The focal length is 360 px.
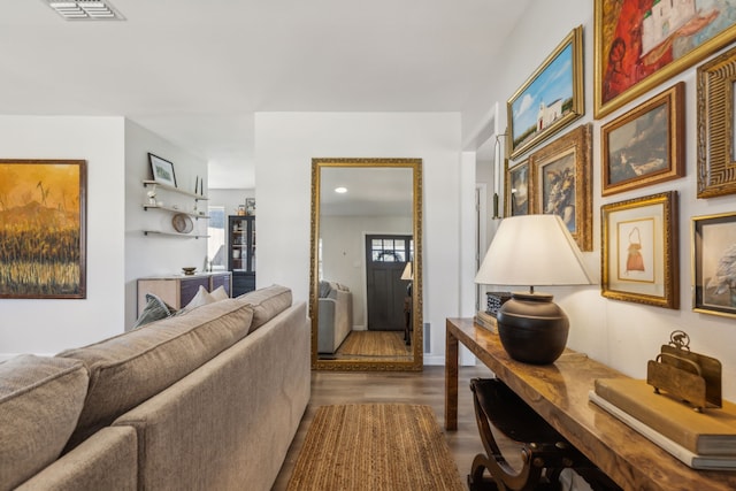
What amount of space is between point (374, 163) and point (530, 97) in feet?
5.74

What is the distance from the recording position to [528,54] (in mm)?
2051

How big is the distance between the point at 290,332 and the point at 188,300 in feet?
8.72

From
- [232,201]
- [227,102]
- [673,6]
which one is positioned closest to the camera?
[673,6]

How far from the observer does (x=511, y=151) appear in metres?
2.26

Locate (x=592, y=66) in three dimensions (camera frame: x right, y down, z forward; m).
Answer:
(0.92, -0.73, 1.48)

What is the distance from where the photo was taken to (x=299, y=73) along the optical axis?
9.16ft

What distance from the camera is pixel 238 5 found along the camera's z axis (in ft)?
6.64

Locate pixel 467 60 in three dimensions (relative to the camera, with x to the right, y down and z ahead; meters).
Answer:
(0.72, -1.33, 2.61)

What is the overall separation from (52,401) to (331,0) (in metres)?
2.14

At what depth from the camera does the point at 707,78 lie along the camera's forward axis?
37.6 inches

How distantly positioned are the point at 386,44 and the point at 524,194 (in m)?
1.34

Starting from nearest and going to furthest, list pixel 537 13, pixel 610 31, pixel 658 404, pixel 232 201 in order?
pixel 658 404 < pixel 610 31 < pixel 537 13 < pixel 232 201

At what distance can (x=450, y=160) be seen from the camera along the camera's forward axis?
3.55 meters

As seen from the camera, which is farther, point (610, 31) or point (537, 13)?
point (537, 13)

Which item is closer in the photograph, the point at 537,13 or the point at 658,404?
the point at 658,404

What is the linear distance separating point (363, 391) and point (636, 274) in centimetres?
220

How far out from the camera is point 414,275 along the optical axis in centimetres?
349

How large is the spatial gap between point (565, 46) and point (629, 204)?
845 mm

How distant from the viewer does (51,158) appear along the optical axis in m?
3.65

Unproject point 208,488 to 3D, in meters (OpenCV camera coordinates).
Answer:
(-0.44, 0.67, 1.00)

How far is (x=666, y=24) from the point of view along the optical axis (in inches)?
43.2

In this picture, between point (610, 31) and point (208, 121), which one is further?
point (208, 121)
